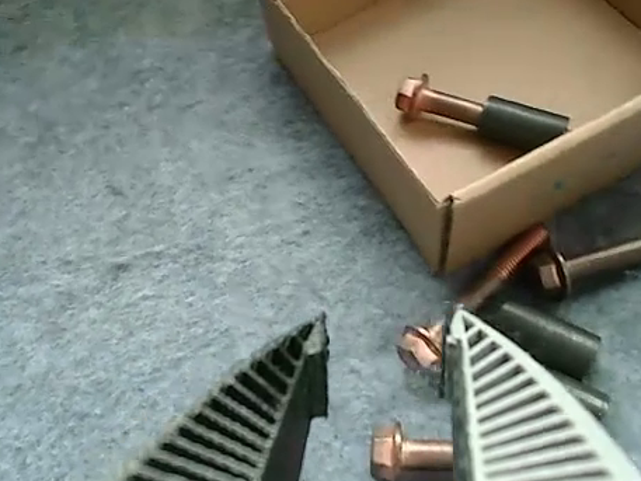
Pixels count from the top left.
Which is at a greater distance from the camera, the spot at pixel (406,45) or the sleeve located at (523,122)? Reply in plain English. It's the spot at pixel (406,45).
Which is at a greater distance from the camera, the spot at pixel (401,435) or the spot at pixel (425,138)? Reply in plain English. It's the spot at pixel (425,138).
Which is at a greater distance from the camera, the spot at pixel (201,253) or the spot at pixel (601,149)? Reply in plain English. It's the spot at pixel (201,253).
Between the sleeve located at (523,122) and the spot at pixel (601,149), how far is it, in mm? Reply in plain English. My estimate is 42 mm.
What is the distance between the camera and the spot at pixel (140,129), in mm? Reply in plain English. It's 297 mm away.
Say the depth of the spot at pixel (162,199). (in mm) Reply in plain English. Close to 275 mm.
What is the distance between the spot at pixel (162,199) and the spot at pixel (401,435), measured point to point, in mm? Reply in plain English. Approximately 143 mm.
